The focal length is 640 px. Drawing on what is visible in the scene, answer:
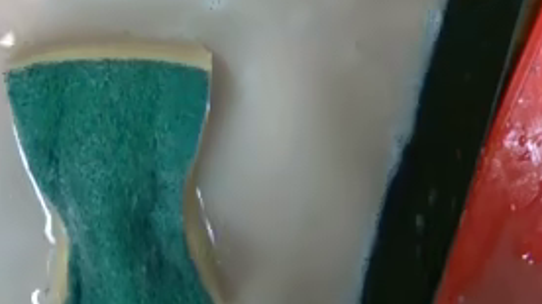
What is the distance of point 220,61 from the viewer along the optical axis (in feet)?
0.647

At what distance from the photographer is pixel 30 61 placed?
18.5 centimetres

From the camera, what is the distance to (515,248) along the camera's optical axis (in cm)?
23.9

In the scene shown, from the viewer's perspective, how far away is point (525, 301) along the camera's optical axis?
0.246 m

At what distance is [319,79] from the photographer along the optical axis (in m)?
0.205

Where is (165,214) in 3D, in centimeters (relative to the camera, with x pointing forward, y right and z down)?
(18.1, -2.9, 1.8)

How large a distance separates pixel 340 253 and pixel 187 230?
57 millimetres

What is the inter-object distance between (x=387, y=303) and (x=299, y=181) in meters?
0.050

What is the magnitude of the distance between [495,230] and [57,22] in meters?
0.167

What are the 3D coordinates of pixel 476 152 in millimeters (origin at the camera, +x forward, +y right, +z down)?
(185, 60, 0)

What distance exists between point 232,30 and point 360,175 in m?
0.065

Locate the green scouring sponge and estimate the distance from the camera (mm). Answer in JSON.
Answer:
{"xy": [120, 210], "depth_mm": 177}

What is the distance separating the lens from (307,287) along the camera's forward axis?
0.221 m

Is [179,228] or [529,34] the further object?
[529,34]

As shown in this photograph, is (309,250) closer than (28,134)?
No

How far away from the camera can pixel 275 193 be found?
0.692 ft

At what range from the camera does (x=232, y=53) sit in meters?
0.197
